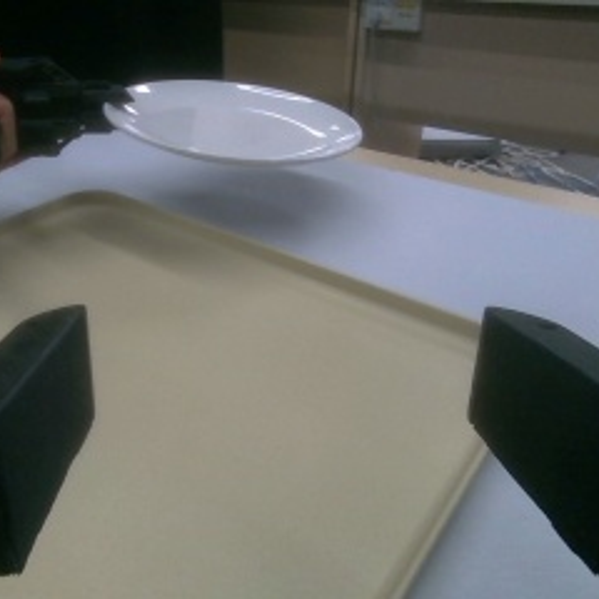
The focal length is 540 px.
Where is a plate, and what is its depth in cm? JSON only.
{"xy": [218, 121], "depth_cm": 48.3}
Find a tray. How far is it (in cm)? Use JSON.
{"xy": [273, 467], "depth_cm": 26.1}
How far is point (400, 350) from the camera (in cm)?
32.6
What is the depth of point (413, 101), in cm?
165.4
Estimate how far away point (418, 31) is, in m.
1.55
